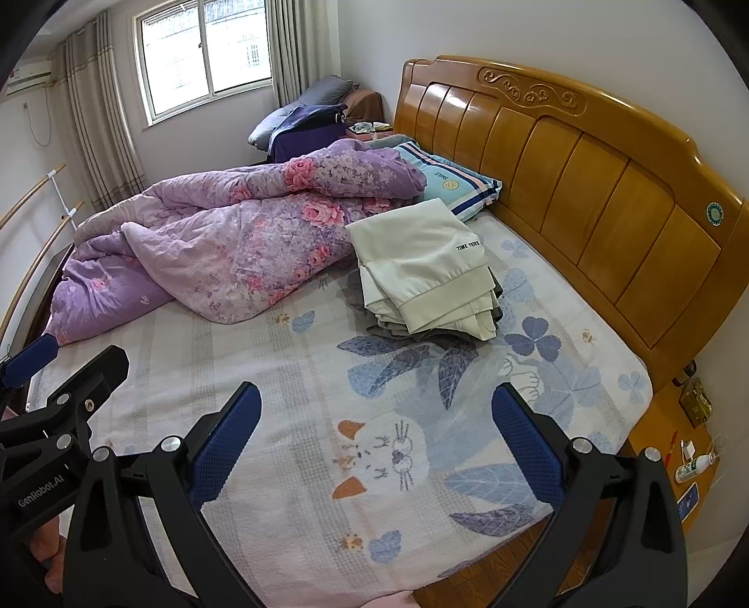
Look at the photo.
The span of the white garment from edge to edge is 12 inches.
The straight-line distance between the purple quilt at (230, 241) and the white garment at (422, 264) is 21 inches.
